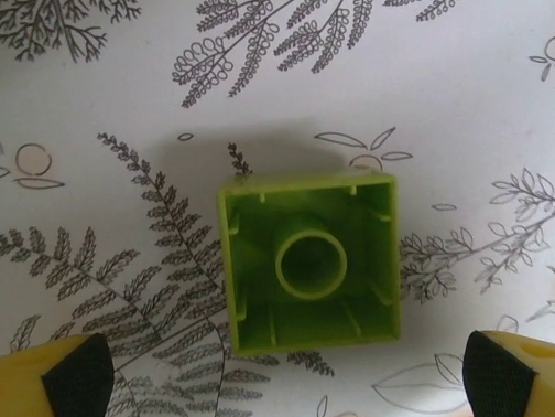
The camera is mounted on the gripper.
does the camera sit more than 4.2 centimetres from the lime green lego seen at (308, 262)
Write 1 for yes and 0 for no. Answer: 1
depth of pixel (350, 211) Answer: about 9.5 centimetres
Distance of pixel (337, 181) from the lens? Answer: about 7.9 centimetres
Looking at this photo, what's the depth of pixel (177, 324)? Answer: about 10.3 centimetres
